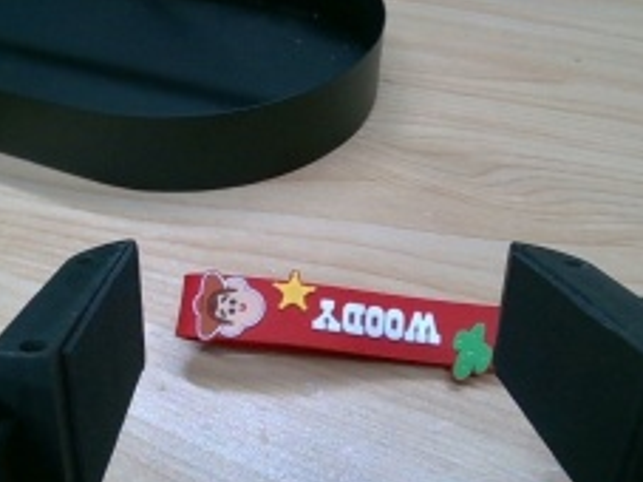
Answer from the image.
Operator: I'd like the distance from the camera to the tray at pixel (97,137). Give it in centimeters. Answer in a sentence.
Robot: From the lens, the tray at pixel (97,137) is about 19.7 cm away.
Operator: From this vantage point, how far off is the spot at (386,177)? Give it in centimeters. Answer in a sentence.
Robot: The spot at (386,177) sits 21.9 cm from the camera.
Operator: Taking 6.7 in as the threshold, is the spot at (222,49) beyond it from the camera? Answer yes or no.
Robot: Yes
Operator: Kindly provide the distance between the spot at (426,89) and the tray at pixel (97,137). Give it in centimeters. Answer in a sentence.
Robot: The distance separating the spot at (426,89) and the tray at pixel (97,137) is roughly 13.7 cm.
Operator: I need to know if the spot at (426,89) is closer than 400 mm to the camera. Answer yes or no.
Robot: Yes
